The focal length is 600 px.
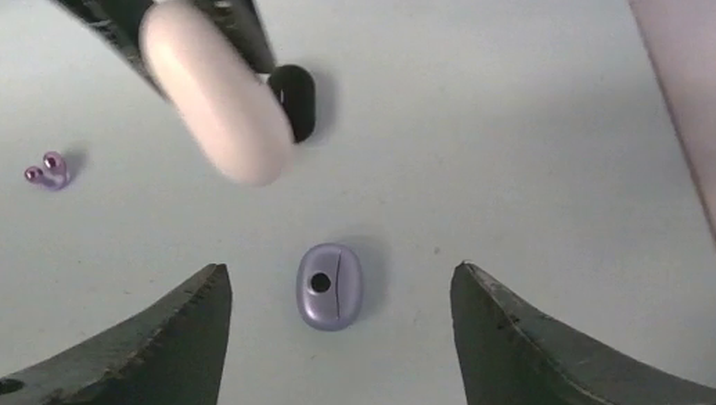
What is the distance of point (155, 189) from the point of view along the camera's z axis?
0.451 m

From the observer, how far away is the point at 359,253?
462mm

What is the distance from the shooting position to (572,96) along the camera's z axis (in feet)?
1.785

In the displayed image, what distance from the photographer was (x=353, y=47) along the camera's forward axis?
0.520 metres

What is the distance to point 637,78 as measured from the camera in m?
0.564

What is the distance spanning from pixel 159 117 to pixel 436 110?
230 mm

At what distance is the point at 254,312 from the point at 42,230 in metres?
0.166

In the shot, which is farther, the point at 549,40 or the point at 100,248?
the point at 549,40

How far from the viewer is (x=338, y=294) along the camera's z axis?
424 mm

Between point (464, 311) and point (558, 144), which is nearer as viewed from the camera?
point (464, 311)

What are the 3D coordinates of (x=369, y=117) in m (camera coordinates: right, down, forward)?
(0.009, -0.071, 0.501)

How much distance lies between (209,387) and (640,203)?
48.5 centimetres

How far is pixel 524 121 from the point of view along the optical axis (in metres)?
0.527

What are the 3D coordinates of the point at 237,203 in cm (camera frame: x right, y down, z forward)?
(-9.3, 0.1, 45.9)

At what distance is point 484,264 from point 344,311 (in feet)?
0.416

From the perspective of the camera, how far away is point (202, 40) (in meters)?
0.182

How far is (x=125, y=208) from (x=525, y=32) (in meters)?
0.385

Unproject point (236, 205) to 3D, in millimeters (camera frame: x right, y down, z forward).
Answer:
(-94, 3, 457)

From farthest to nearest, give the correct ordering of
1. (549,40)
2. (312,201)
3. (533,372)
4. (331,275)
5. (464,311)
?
1. (549,40)
2. (312,201)
3. (331,275)
4. (464,311)
5. (533,372)

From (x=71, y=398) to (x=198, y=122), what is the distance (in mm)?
132

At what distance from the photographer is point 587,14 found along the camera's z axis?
0.578 m

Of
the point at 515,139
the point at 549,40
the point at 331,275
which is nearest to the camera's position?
the point at 331,275

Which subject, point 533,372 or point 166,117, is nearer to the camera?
point 533,372
